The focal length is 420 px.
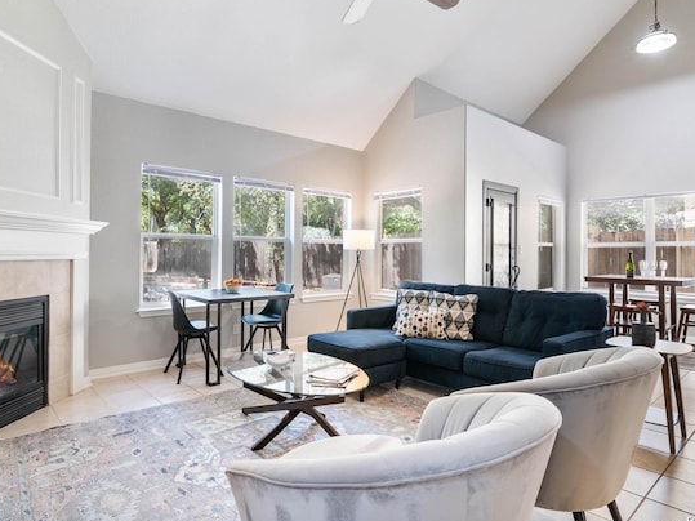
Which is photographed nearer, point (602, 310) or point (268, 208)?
point (602, 310)

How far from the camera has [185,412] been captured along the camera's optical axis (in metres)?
3.08

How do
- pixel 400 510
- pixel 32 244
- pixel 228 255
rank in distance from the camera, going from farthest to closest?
pixel 228 255 → pixel 32 244 → pixel 400 510

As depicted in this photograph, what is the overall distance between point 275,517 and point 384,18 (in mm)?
4612

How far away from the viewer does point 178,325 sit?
3.82 metres

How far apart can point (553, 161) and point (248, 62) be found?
15.2 feet

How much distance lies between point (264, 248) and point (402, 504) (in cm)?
448

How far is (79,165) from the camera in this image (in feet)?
11.1

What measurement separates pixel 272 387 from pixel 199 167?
2.94m

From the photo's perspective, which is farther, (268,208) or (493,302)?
(268,208)

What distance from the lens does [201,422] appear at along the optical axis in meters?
2.90

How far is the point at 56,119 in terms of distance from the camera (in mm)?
3126

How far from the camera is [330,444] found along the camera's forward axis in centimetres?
159

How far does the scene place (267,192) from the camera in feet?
16.9

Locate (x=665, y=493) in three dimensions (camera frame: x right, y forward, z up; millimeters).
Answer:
(1565, 2136, -1145)

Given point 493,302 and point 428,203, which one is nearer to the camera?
point 493,302

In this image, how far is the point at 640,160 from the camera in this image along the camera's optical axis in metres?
6.04

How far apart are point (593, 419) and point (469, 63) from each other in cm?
520

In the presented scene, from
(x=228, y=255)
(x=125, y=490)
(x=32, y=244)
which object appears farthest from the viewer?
(x=228, y=255)

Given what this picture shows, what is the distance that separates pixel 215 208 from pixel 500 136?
11.6 ft

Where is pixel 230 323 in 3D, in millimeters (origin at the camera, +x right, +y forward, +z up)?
(-1326, 4755, -705)

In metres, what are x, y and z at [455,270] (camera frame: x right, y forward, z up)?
(1.23, 4.86, -0.11)

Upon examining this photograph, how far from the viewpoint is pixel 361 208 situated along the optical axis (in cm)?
605
